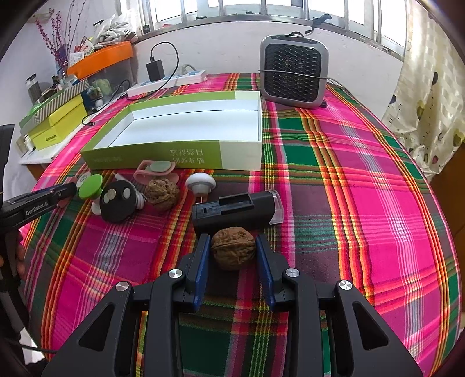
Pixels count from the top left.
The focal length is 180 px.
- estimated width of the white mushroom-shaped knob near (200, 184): 2 centimeters
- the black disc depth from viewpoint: 14 centimeters
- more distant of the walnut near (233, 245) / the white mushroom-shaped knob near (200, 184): the white mushroom-shaped knob
